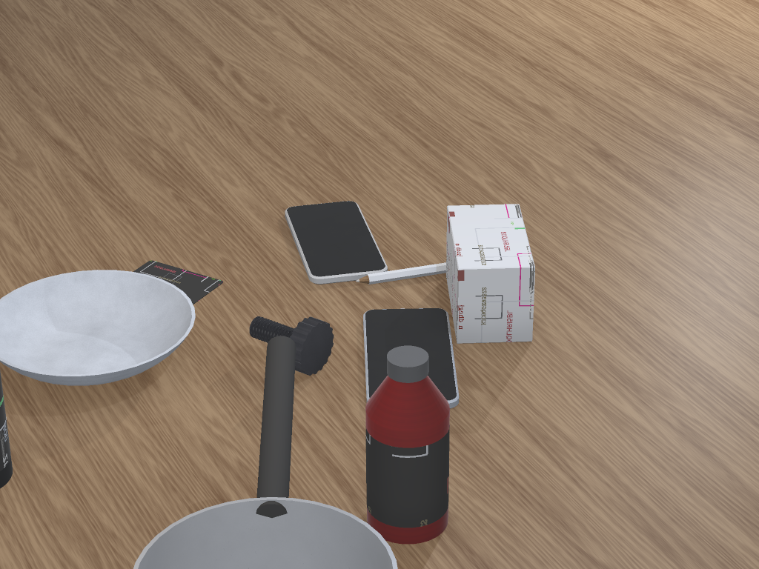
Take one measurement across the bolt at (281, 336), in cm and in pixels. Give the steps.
True span ≈ 7.4 cm
Edges: (249, 326), (330, 353)
Span in the image = √((330 − 249)² + (353 − 326)²) = 85 px
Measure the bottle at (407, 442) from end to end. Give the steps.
True span ≈ 15.1 cm
Edges: (407, 345), (407, 544)
Span in the image = 544 − 345 = 199 px
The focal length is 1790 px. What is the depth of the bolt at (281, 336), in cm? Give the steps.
Depth = focal length × true span / span in the image = 1790 × 7.4 / 85 = 155.8 cm
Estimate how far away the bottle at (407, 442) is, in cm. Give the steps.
Depth = focal length × true span / span in the image = 1790 × 15.1 / 199 = 135.8 cm
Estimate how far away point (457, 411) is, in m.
1.48
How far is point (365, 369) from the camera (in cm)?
152.1
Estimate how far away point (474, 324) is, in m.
1.56
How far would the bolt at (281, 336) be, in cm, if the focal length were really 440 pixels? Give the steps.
Depth = focal length × true span / span in the image = 440 × 7.4 / 85 = 38.3 cm
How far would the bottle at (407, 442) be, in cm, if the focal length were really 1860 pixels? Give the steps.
Depth = focal length × true span / span in the image = 1860 × 15.1 / 199 = 141.1 cm
